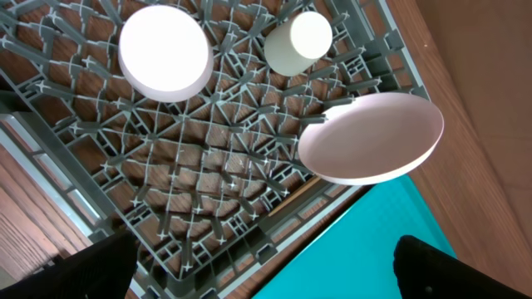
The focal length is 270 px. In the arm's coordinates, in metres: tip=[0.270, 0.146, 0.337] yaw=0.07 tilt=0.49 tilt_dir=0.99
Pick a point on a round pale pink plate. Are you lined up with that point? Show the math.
Round pale pink plate: pixel (376, 139)
Where the gripper would land: (197, 156)
Error right in the picture: about 0.224 m
Error up in the picture: about 0.030 m
Picture right, in the arm's axes = (cos(yaw), sin(yaw)) = (cos(0.07), sin(0.07)) = (0.998, 0.070)
Picture up, in the arm's axes = (-sin(yaw), cos(yaw)) = (-0.070, 0.998)
Move = error right * picture right + error up * picture up = 0.224 * (0.998, 0.070) + 0.030 * (-0.070, 0.998) = (0.221, 0.046) m
Target = tip + move = (0.270, 0.146) + (0.221, 0.046) = (0.491, 0.192) m
Length of the move = sqrt(0.221^2 + 0.046^2) = 0.226 m
Lined up (within 0.02 m)? 0.226 >= 0.02, so no
